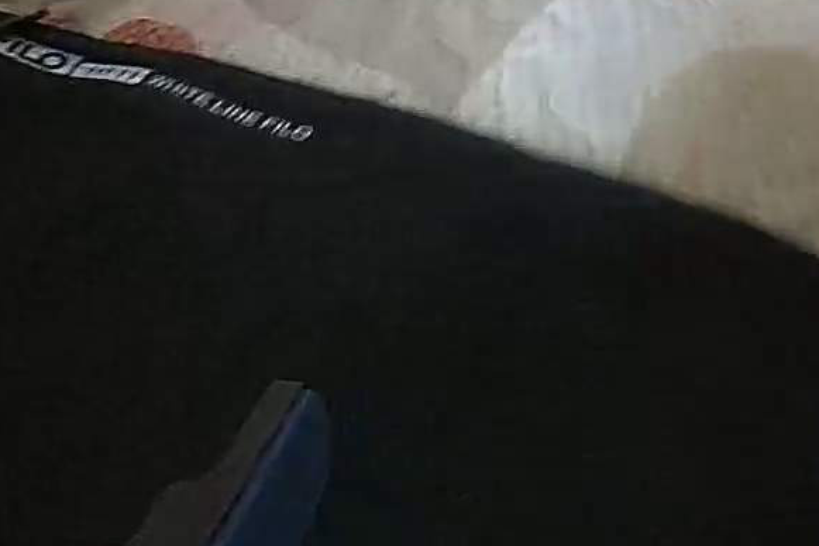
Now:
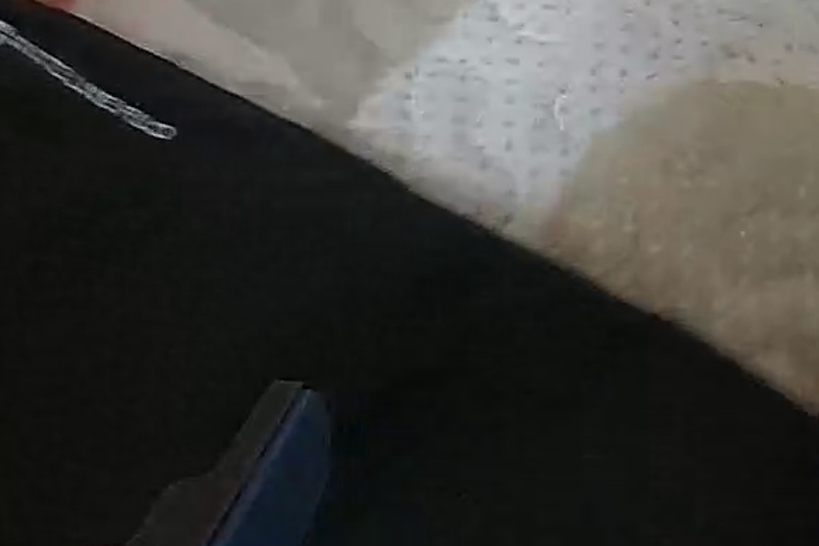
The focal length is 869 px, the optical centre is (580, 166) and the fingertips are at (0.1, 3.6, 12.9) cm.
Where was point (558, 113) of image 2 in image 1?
[617, 86]
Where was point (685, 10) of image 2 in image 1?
[698, 4]
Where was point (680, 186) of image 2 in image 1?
[717, 127]
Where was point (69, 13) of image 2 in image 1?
[195, 56]
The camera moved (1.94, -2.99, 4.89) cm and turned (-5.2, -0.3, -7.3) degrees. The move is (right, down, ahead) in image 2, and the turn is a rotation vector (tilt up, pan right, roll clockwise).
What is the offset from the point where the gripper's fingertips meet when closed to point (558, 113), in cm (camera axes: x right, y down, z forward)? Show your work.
In image 1: (617, 86)
Lens distortion: small
With the camera's turn undone = (617, 86) rotated by (5.2, 0.3, 7.3) degrees = (637, 11)
Disparity in y = 11 − 113 = -102 px
Pixels from centre = 11 − 166 = -155 px
Depth = (focal length × move down − pixels from centre × move ahead) / disparity = (869 × (-2.99) − (-155) × 4.89) / (-102) = (-2598.31 − (-757.95)) / (-102) = -1840.36 / (-102) = 18.0 cm
Right of the camera = (x − centre x) × depth / focal length = (558 − 580) × 18.0 / 869 = -0.5 cm
Down from the camera = (y − centre y) × depth / focal length = (113 − 166) × 18.0 / 869 = -1.1 cm
Offset = (right, down, depth) − fingertips = (-0.5, -1.1, 18.0) − (0.1, 3.6, 12.9) = (-0.6, -4.7, 5.1) cm
If I closed now, would that point be between the fingertips? no
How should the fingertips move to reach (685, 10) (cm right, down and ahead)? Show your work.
In image 1: (698, 4)
Lens distortion: small
With the camera's turn undone = (698, 4) rotated by (5.2, 0.3, 7.3) degrees = (730, -62)
Disparity in y = -62 − 10 = -72 px
Pixels from centre = -62 − 166 = -228 px
Depth = (focal length × move down − pixels from centre × move ahead) / disparity = (869 × (-2.99) − (-228) × 4.89) / (-72) = (-2598.31 − (-1114.92)) / (-72) = -1483.39 / (-72) = 20.6 cm
Right of the camera = (x − centre x) × depth / focal length = (685 − 580) × 20.6 / 869 = 2.5 cm
Down from the camera = (y − centre y) × depth / focal length = (10 − 166) × 20.6 / 869 = -3.7 cm
Offset = (right, down, depth) − fingertips = (2.5, -3.7, 20.6) − (0.1, 3.6, 12.9) = (2.4, -7.3, 7.7) cm
If I closed now, would that point be between the fingertips? no
